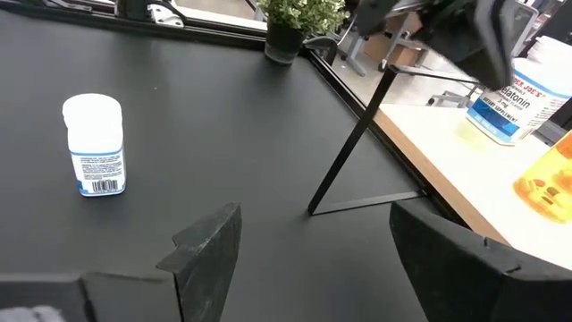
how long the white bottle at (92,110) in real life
9.1 cm.

